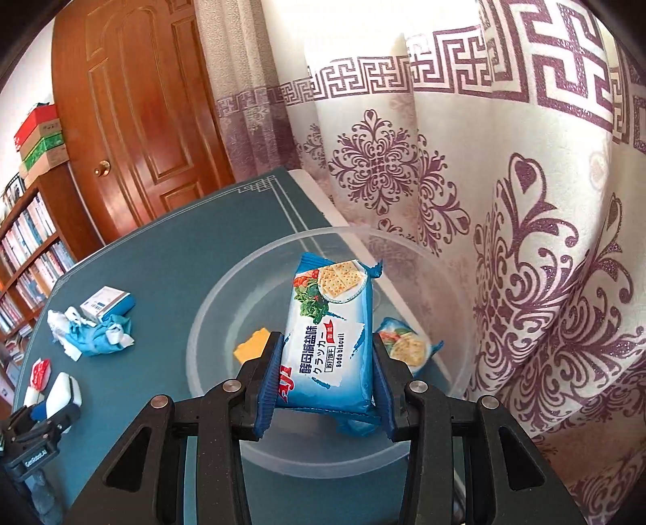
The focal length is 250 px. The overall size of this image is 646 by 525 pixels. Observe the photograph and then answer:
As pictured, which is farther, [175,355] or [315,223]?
[315,223]

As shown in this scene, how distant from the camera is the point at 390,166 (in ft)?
0.979

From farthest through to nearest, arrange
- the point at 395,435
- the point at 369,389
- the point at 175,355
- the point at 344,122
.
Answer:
1. the point at 344,122
2. the point at 175,355
3. the point at 369,389
4. the point at 395,435

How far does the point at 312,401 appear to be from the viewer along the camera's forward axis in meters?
0.093

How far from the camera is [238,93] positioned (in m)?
0.435

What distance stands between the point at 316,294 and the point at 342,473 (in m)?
0.100

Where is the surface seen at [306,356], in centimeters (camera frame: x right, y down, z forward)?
(-0.8, 3.6, 10.6)

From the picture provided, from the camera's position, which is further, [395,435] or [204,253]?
[204,253]

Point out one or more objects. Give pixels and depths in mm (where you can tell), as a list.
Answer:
- orange-yellow block (252, 343): 173 mm
- clear plastic bowl (210, 323)
- blue soda biscuit packet (329, 331): 112 mm

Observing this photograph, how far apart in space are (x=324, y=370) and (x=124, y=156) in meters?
1.159

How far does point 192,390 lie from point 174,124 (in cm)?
102.4

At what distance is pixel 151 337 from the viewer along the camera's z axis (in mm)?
232

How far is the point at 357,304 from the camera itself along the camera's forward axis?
11.9 centimetres

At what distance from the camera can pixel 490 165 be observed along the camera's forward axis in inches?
4.32

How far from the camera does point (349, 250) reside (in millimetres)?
268

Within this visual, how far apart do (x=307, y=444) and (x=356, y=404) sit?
0.282ft

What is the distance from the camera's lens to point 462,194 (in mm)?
155

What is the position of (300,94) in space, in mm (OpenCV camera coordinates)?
(-43, -333, 373)
